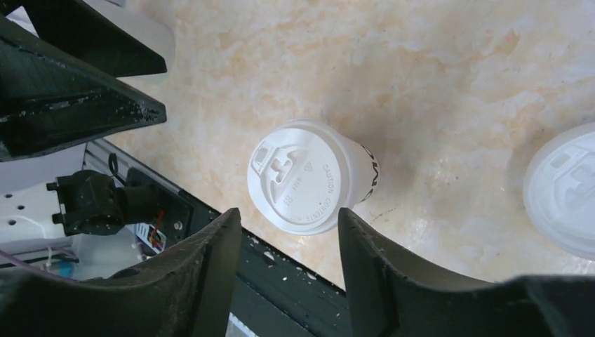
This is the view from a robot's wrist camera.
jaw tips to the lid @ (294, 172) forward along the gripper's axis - 2.5 in.
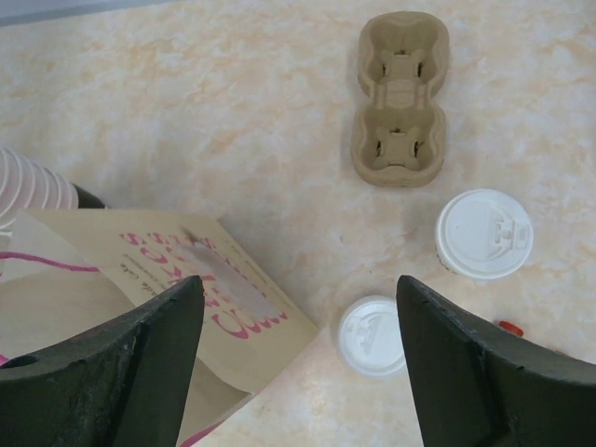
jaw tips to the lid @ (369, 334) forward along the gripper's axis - 4.8 in.
